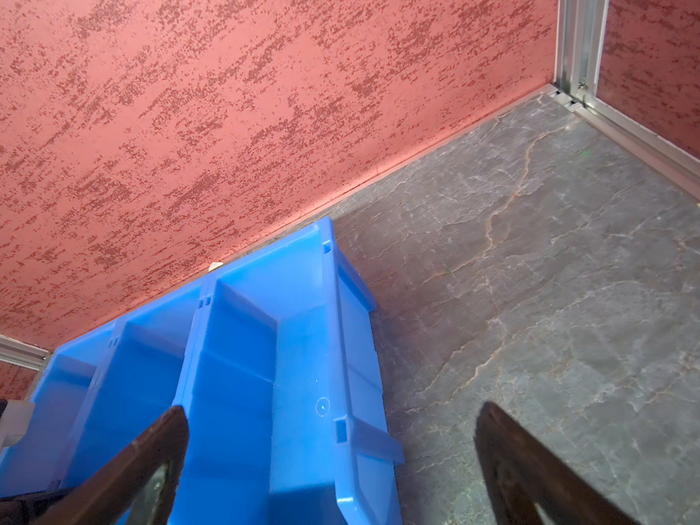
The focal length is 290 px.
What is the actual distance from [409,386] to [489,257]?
146 mm

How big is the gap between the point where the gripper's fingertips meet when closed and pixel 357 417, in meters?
0.127

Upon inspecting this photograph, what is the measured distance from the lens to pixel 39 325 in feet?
2.031

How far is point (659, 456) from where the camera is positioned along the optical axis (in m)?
0.201

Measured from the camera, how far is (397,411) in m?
0.276

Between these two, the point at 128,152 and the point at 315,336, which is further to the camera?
the point at 128,152

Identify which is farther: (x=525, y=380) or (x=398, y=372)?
(x=398, y=372)

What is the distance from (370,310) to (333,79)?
27.3 cm

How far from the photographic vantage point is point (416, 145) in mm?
460

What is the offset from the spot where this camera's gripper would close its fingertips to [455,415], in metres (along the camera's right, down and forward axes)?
(0.094, 0.071, 0.161)

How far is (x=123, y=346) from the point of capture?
34.8 cm

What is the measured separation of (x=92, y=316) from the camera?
0.629 meters

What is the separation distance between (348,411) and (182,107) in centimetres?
38.3

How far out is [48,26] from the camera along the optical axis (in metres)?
0.274

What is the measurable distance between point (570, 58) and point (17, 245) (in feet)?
2.872

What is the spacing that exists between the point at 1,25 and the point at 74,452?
40.9 centimetres

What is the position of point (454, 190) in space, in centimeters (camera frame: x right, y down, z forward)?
(12.8, -8.5, 37.7)

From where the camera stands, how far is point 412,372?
28.8 centimetres

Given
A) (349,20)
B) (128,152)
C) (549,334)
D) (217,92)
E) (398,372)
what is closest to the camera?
(549,334)

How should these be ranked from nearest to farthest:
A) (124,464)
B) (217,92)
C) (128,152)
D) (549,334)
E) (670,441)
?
(124,464) → (670,441) → (549,334) → (217,92) → (128,152)

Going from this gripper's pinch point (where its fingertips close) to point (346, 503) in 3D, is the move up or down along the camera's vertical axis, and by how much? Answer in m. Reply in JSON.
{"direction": "down", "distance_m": 0.074}

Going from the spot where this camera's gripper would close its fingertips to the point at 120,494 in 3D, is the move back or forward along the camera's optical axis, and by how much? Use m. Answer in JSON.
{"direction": "back", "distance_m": 0.032}

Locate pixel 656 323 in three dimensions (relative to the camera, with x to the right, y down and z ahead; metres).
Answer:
(0.222, 0.041, 0.233)

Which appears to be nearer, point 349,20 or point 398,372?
point 398,372

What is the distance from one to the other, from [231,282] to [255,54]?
0.820 feet

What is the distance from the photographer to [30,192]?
0.396 meters

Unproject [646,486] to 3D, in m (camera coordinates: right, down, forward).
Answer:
(0.179, 0.127, 0.197)
